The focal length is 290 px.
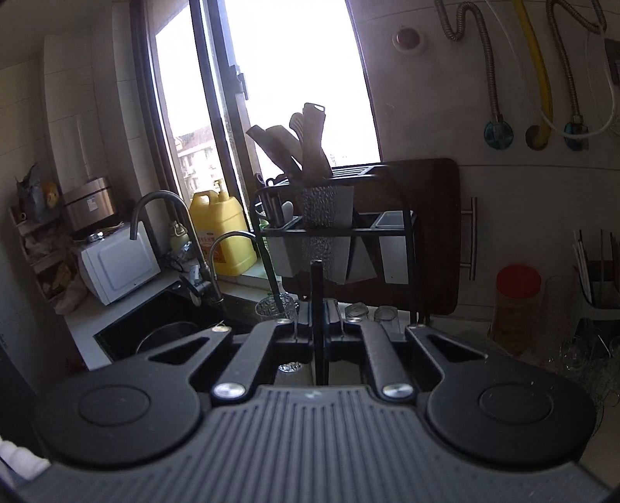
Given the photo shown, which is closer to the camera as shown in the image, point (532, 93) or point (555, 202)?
point (532, 93)

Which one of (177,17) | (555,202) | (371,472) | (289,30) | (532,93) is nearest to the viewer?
(371,472)

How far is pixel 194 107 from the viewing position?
3.063 ft

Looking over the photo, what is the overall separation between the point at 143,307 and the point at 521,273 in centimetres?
118.4

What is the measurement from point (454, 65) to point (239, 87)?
63.8 cm

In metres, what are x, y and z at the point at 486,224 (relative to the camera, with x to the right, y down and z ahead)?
(0.320, -0.022, 0.459)

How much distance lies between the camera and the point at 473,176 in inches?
17.38

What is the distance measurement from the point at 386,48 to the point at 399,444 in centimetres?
55.6

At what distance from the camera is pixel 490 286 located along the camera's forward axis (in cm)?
50.0

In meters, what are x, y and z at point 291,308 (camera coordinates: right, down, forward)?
(-0.041, 0.138, 0.533)

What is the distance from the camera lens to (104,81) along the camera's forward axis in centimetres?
100.7

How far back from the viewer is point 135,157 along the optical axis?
1.11m

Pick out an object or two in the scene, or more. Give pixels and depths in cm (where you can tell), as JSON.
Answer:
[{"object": "thin black stick", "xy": [317, 294]}, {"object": "dish rack", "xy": [333, 224], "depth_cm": 45.1}]

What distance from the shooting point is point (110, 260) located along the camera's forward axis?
93.1 centimetres

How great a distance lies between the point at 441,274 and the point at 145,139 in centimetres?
134.0

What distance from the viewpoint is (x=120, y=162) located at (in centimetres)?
116.3

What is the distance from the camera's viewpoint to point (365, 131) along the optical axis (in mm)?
565

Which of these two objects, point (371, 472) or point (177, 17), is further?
point (177, 17)
